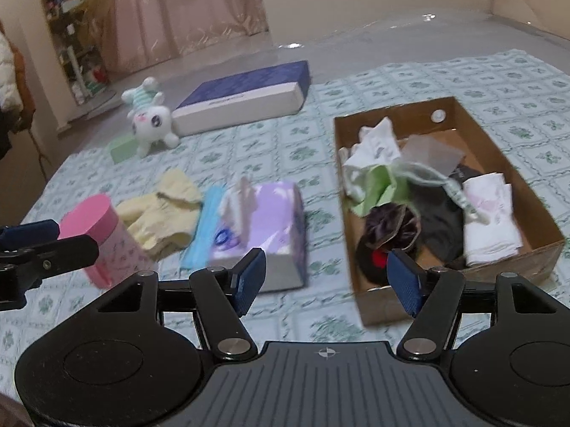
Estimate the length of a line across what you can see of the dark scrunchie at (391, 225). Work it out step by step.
True size ≈ 6.8 cm
Edge pixels: (361, 236), (417, 252)
Apparent size = √((417 − 361)² + (252 − 236)²) = 58 px
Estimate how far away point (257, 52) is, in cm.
137.8
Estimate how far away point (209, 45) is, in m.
2.076
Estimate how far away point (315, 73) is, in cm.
95.5
